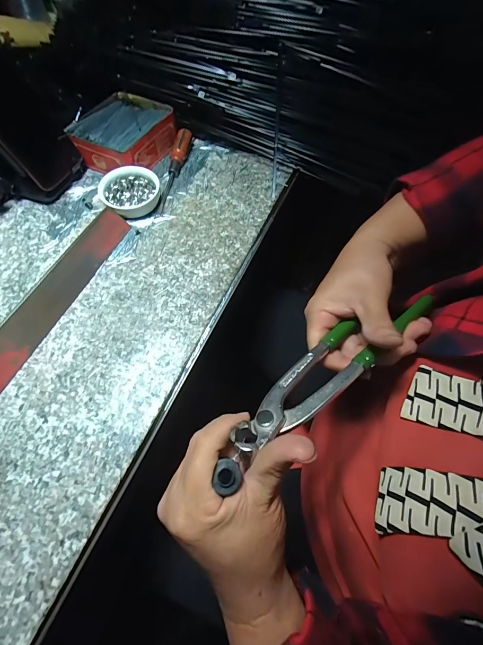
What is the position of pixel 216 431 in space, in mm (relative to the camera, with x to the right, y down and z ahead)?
(-16, 67, 205)

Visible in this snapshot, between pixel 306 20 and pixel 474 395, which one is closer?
pixel 474 395

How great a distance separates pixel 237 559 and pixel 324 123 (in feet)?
1.531

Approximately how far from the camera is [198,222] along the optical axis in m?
0.398

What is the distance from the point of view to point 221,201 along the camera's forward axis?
417mm

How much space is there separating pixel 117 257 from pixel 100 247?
22 millimetres

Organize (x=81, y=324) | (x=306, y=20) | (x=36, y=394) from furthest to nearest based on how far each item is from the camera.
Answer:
(x=306, y=20) → (x=81, y=324) → (x=36, y=394)

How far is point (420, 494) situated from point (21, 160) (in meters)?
0.490

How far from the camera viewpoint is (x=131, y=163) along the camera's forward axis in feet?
1.318

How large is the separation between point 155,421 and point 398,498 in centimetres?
19.5

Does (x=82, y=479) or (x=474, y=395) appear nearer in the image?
(x=474, y=395)

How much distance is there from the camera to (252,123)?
0.427 m

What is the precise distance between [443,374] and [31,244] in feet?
1.436

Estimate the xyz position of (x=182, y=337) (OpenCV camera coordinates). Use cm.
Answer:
(-5.9, 1.4, 32.4)

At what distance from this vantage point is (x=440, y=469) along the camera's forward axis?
19.9cm

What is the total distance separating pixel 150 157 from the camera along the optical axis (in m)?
0.440

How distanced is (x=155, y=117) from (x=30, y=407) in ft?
1.310

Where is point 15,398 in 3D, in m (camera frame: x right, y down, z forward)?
(-0.202, 0.067, 0.294)

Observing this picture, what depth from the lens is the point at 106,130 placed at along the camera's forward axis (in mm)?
422

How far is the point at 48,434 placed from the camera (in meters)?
0.281

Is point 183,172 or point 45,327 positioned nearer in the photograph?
point 45,327

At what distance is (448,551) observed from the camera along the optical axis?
0.574 feet

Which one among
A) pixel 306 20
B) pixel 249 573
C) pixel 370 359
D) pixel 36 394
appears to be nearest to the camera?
pixel 249 573
